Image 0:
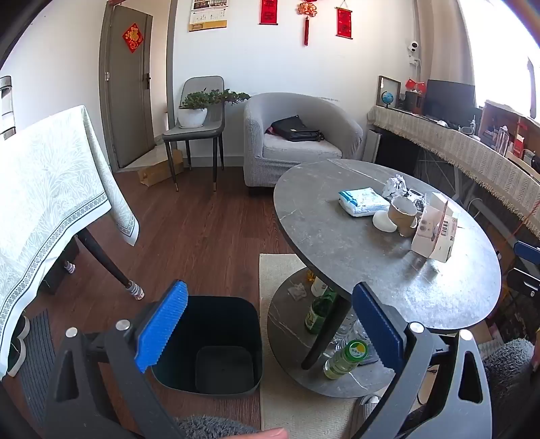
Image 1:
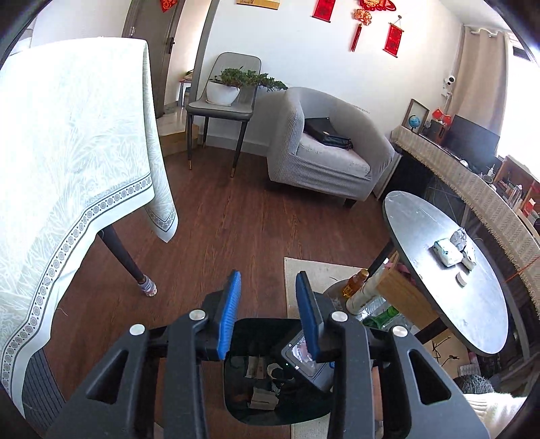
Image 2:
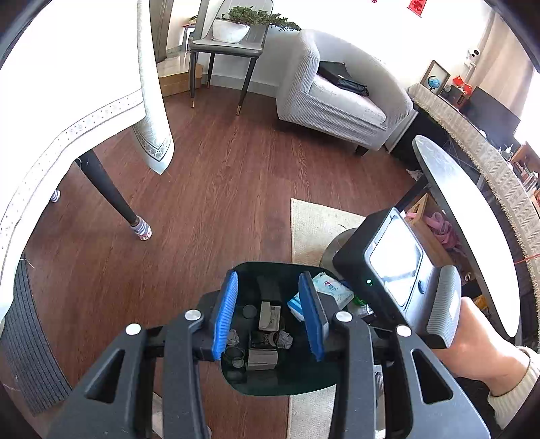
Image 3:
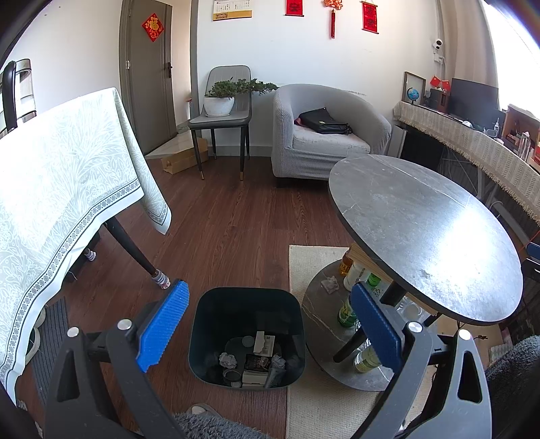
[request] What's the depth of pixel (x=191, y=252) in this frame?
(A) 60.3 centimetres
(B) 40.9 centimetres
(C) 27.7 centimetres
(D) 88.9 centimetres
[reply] D
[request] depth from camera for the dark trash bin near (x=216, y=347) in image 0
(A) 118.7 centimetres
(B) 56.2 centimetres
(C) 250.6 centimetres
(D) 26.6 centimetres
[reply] B
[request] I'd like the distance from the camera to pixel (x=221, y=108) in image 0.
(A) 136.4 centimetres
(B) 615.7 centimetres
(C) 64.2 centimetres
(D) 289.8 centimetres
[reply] A
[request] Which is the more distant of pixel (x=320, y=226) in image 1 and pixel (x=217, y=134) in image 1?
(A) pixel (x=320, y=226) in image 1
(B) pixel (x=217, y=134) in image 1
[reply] B
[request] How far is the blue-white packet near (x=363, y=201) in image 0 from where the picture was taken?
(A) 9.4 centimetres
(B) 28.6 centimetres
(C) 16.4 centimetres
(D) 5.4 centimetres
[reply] B
